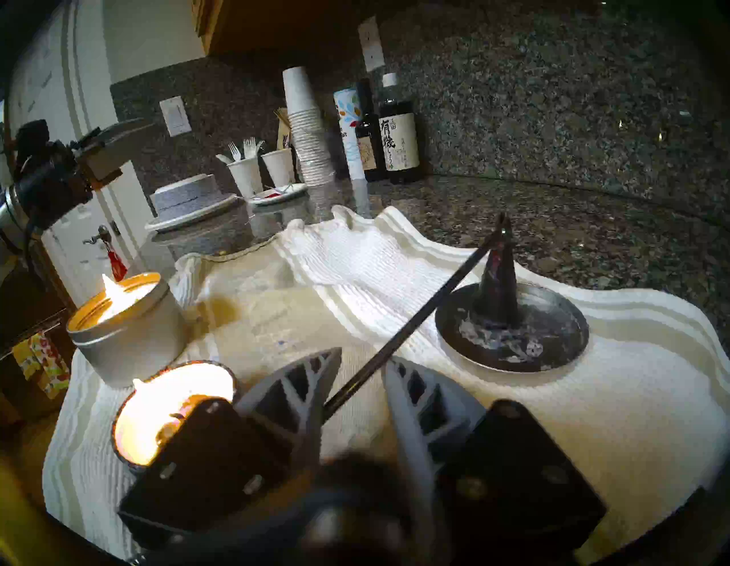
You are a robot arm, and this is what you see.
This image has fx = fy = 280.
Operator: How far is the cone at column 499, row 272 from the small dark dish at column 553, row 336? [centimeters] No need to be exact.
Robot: 5 cm
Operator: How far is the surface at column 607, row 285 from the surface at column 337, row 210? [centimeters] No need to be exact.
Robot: 33 cm
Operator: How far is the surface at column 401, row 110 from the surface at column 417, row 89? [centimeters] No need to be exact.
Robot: 8 cm
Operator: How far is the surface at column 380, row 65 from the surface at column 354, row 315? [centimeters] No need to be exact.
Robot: 62 cm
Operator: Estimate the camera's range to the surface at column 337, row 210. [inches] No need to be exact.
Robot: 16 in
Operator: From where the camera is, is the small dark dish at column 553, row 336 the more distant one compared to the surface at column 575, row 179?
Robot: nope
